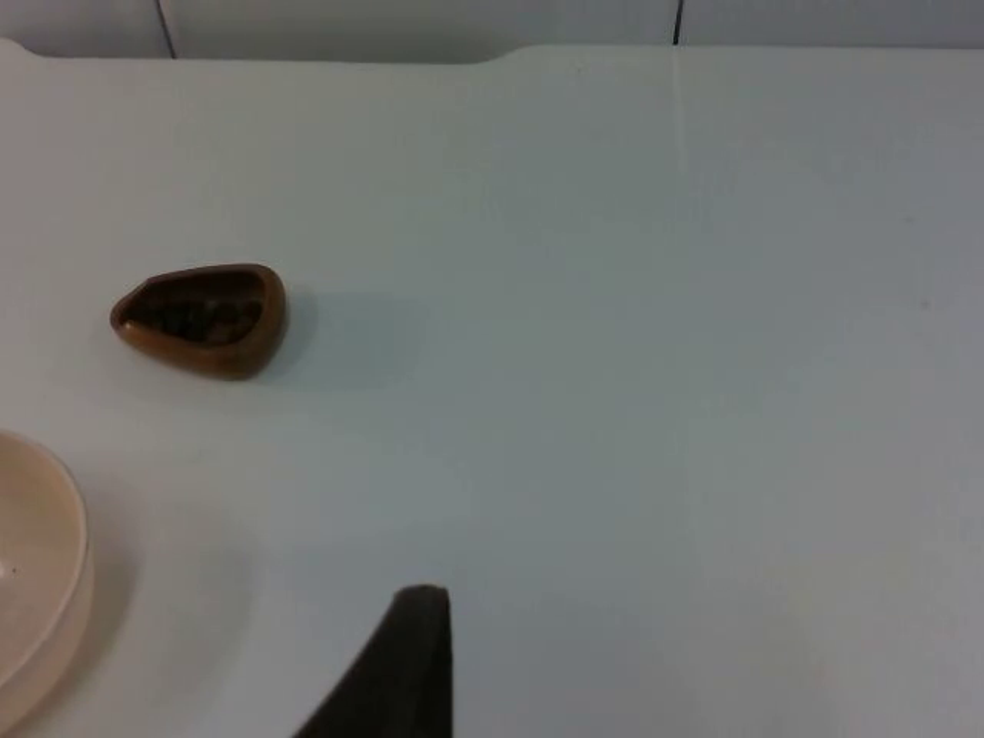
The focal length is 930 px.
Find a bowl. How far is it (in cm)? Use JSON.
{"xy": [46, 560], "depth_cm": 43.2}
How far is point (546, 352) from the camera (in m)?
0.52
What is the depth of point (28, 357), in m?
0.53
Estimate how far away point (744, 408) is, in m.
0.49
